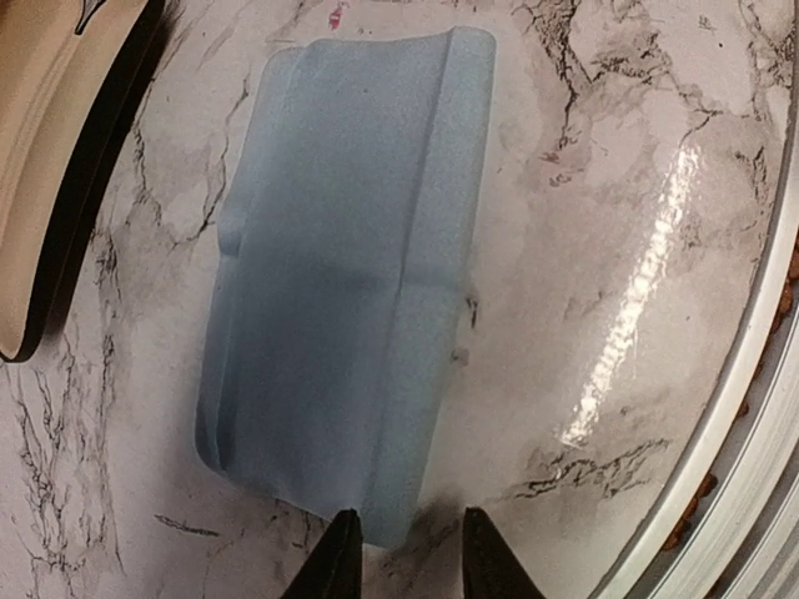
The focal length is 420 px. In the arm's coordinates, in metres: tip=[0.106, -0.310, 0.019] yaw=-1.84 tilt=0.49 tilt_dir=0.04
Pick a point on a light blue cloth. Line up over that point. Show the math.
Light blue cloth: at (347, 215)
Spot straight below the gripper: (418, 509)
Offset right in the image ≈ -0.016 m
Offset up in the image ≈ 0.078 m
Image right, in the arm's axes = (cos(yaw), sin(yaw)) = (cos(-1.84), sin(-1.84)) = (-0.266, -0.964)
Image up, in the arm's axes = (-sin(yaw), cos(yaw)) = (0.964, -0.266)
Move = offset right × image right + offset up × image up = -0.016 × (-0.266, -0.964) + 0.078 × (0.964, -0.266) = (0.079, -0.005) m
Target = tip + move = (0.106, -0.310) + (0.079, -0.005) = (0.185, -0.315) m
Length of the move = √(0.079² + (-0.005)²) = 0.079 m
Already lined up (within 0.02 m)? 0.079 ≥ 0.02, so no
